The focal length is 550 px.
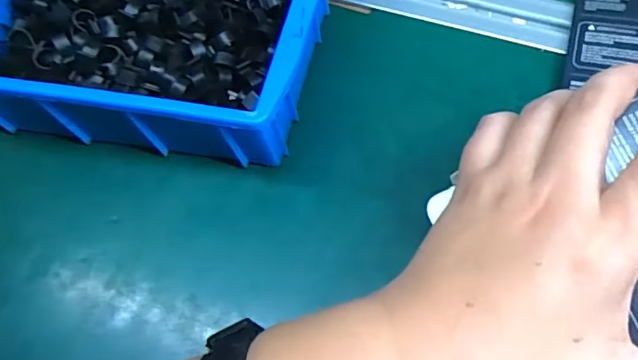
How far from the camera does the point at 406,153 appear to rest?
12.36 inches

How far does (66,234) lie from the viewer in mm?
312

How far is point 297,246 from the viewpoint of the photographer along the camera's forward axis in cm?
30.0

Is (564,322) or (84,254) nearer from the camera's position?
(564,322)

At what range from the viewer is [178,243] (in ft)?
1.031

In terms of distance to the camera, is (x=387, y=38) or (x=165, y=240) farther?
(x=387, y=38)

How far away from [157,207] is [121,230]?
2.1 centimetres

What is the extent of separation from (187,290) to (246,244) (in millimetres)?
37

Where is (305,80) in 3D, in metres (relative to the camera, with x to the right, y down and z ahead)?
(-0.008, -0.062, 0.340)

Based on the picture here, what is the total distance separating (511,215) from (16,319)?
0.253 meters

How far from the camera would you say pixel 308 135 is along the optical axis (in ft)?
1.071

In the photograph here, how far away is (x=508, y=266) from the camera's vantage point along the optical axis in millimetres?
177

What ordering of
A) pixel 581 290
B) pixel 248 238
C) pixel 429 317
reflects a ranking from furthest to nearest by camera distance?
pixel 248 238
pixel 429 317
pixel 581 290

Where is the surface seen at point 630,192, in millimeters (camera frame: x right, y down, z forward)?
(101, 4, 169)

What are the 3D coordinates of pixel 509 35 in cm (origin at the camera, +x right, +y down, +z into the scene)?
(12.2, -9.2, 33.4)

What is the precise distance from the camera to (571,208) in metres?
0.175

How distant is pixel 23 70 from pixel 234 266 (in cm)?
14.7

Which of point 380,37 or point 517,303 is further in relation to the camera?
point 380,37

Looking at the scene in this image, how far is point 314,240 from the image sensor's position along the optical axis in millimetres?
299

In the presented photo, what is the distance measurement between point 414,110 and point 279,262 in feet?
0.386

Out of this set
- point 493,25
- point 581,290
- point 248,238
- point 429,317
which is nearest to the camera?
point 581,290

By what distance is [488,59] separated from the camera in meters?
0.332

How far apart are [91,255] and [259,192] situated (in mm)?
92
